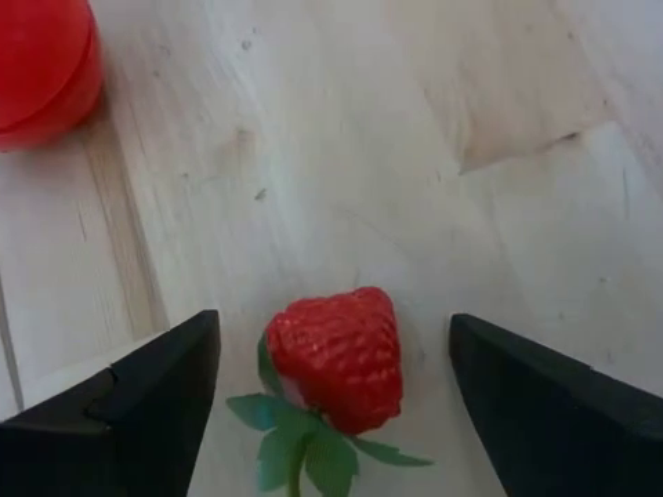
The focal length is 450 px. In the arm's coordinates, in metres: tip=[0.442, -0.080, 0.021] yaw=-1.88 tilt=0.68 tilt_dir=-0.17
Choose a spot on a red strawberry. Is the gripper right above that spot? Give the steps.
Red strawberry: at (333, 361)
Spot straight below the gripper: (336, 330)
Error right in the picture ≈ 0.000 m
Error up in the picture ≈ -0.009 m
Picture right, in the arm's axes = (cos(yaw), sin(yaw)) = (cos(-1.88), sin(-1.88)) = (-0.304, -0.953)
Picture up, in the arm's axes = (-sin(yaw), cos(yaw)) = (0.953, -0.304)
Move = error right · picture right + error up · picture up = 0.000 · (-0.304, -0.953) + (-0.009) · (0.953, -0.304) = (-0.009, 0.003) m
Target = tip + move = (0.442, -0.080) + (-0.009, 0.003) = (0.433, -0.077) m
Distance to move = √((-0.009)² + 0.003²) = 0.009 m
Lined up (within 0.02 m)? 0.009 < 0.02, so yes
